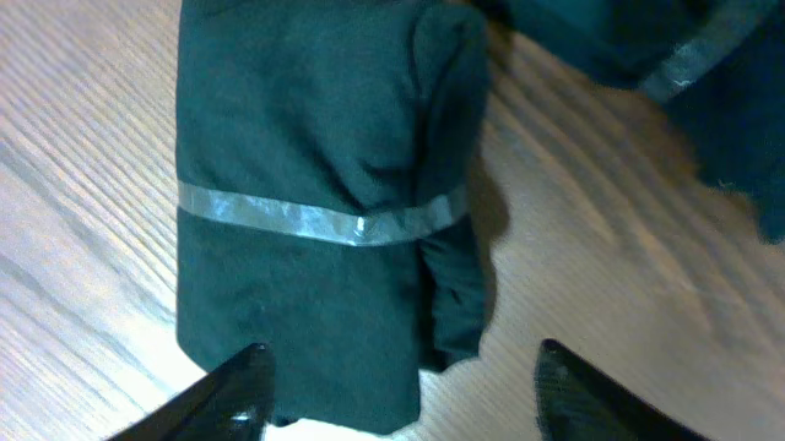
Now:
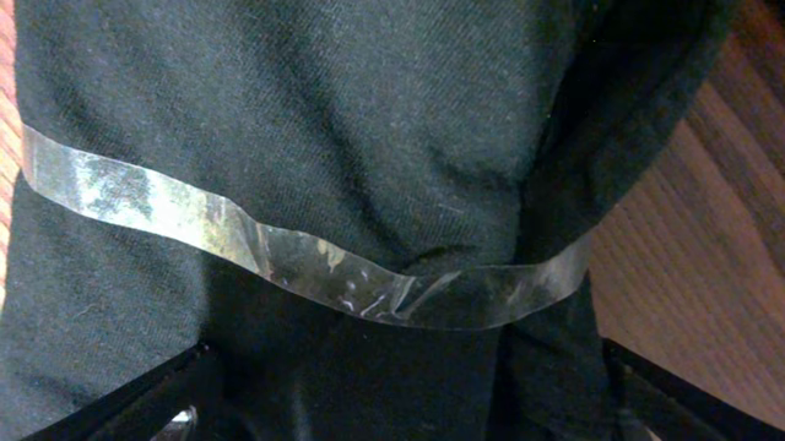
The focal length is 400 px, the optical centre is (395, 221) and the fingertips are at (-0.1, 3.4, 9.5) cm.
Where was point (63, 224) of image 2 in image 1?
[206, 227]
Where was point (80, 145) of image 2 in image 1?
[213, 188]
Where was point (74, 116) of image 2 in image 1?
[210, 176]
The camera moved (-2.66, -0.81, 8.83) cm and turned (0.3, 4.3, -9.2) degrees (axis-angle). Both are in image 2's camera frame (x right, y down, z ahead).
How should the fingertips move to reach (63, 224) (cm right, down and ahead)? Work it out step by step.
In image 1: (206, 227)
Lens distortion: small
With the camera's turn undone = (206, 227) rotated by (-0.3, -4.3, 9.2) degrees = (169, 195)
Disparity in x = 169 - 63 = 106 px
Pixels from centre = 169 - 395 = -226 px
Depth = (focal length * move right - pixels from centre * move ahead) / disparity = (400 * (-2.66) - (-226) * 8.83) / 106 = (-1064 - (-1995.58)) / 106 = 931.58 / 106 = 8.8 cm
Right of the camera = (x - centre x) * depth / focal length = (63 - 395) * 8.8 / 400 = -7.3 cm
Down from the camera = (y - centre y) * depth / focal length = (224 - 221) * 8.8 / 400 = 0.1 cm
From the fingertips = (right, down, depth) - fingertips = (-7.3, 0.1, 8.8) - (-0.1, 3.4, 9.5) = (-7.2, -3.3, -0.7) cm
If I closed now, would that point be between the fingertips? no
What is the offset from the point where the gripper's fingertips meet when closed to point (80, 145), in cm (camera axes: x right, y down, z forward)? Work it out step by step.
In image 1: (213, 188)
Lens distortion: small
With the camera's turn undone = (213, 188) rotated by (-0.3, -4.3, 9.2) degrees = (184, 157)
Disparity in x = 184 - 80 = 104 px
Pixels from centre = 184 - 395 = -211 px
Depth = (focal length * move right - pixels from centre * move ahead) / disparity = (400 * (-2.66) - (-211) * 8.83) / 104 = (-1064 - (-1863.13)) / 104 = 799.13 / 104 = 7.7 cm
Right of the camera = (x - centre x) * depth / focal length = (80 - 395) * 7.7 / 400 = -6.1 cm
Down from the camera = (y - centre y) * depth / focal length = (145 - 221) * 7.7 / 400 = -1.5 cm
From the fingertips = (right, down, depth) - fingertips = (-6.1, -1.5, 7.7) - (-0.1, 3.4, 9.5) = (-6.0, -4.9, -1.8) cm
If I closed now, would that point be between the fingertips? no
